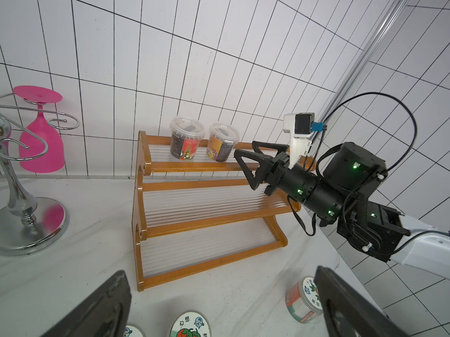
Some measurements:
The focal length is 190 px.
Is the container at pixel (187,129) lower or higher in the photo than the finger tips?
higher
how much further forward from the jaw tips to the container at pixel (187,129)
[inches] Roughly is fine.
12
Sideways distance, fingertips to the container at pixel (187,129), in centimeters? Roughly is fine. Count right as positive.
-6
